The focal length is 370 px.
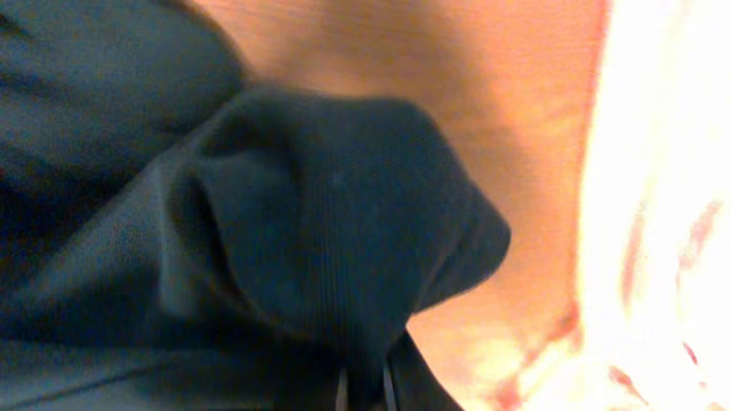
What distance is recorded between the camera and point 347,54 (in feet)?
0.886

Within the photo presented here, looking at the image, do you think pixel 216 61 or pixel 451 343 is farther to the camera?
pixel 451 343

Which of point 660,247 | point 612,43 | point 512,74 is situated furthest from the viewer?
point 660,247

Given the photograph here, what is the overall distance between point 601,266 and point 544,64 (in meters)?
0.201

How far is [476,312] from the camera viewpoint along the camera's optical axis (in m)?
0.326

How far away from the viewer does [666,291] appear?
39.3 centimetres

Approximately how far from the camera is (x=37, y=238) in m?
0.212

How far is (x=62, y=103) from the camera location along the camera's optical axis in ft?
0.699

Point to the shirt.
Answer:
[331, 228]

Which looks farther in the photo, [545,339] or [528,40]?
[545,339]

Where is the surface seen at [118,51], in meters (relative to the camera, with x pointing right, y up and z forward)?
(-0.146, 0.091, 0.220)

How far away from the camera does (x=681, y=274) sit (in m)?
0.391

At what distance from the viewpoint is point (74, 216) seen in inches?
8.61

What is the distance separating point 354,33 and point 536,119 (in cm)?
17.9

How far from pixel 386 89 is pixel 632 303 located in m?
0.326

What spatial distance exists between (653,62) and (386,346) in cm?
43.4

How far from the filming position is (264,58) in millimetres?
251

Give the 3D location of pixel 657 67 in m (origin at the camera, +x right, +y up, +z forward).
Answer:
(0.290, 0.133, 0.360)
